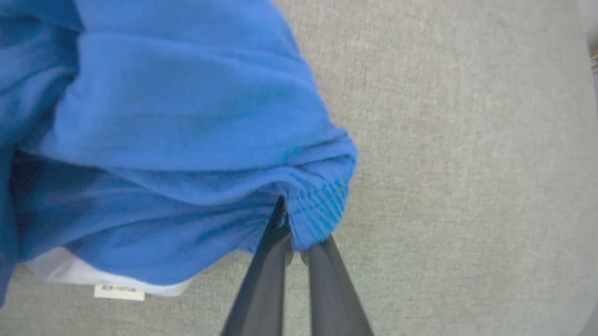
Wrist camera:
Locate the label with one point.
[119, 292]
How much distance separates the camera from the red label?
There isn't a red label in this view.
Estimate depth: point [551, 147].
That's 0.168 m.
